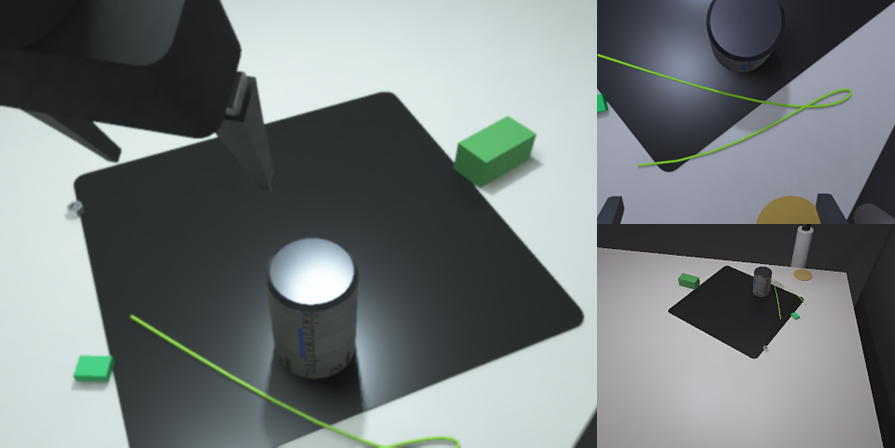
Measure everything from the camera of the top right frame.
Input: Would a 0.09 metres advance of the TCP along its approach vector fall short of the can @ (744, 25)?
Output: Yes.
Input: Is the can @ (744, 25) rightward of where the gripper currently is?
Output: Yes.
